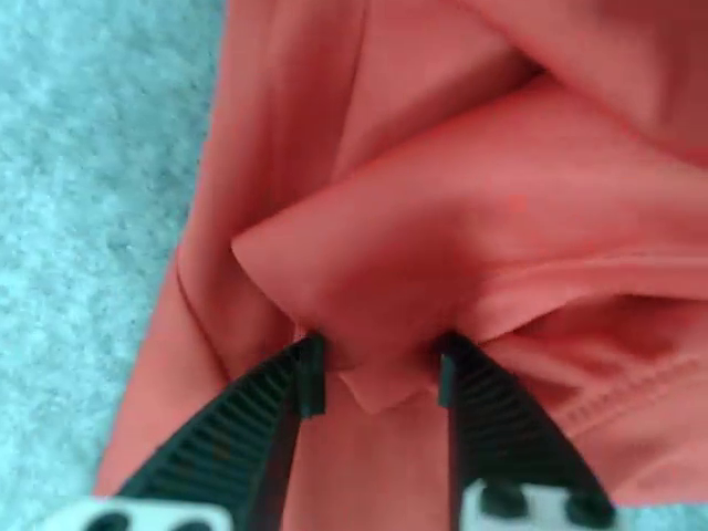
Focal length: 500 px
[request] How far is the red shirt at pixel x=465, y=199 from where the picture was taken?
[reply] Roughly 0.101 metres from the viewpoint.
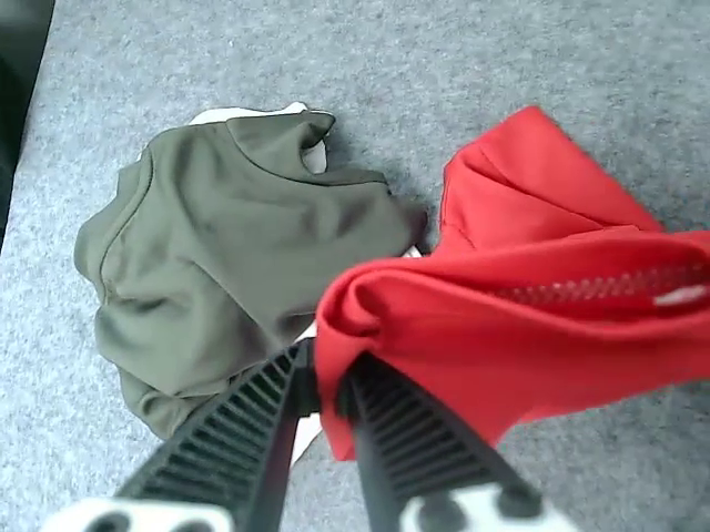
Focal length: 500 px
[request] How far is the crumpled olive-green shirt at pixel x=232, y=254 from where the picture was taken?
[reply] Roughly 0.267 metres from the viewpoint.
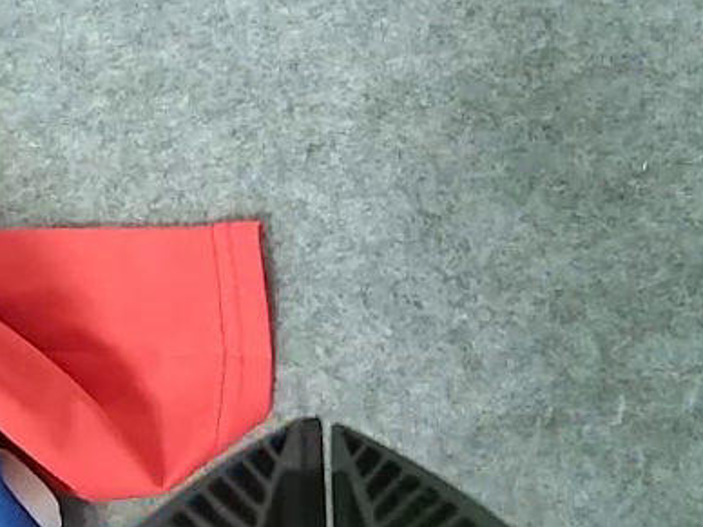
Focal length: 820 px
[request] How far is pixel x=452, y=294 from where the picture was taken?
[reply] Roughly 0.299 metres from the viewpoint.
